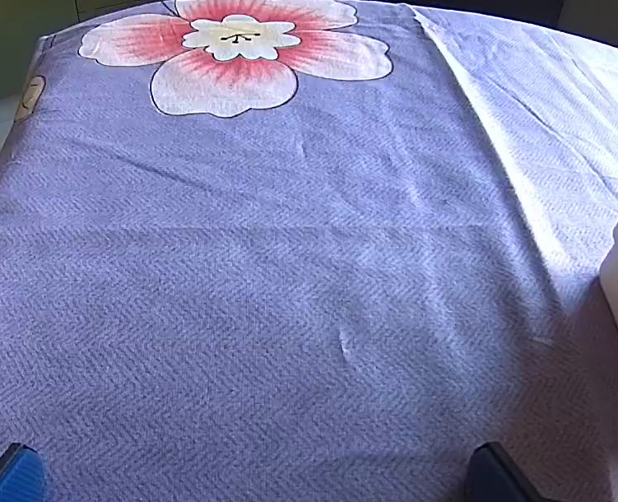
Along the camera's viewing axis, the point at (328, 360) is 13.0 centimetres out.
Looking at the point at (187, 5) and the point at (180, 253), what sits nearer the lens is the point at (180, 253).
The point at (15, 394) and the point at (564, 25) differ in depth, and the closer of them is the point at (15, 394).
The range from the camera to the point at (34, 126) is 19.6 centimetres.
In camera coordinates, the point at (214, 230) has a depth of 15.8 centimetres.
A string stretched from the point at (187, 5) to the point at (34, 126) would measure 14.8 centimetres.
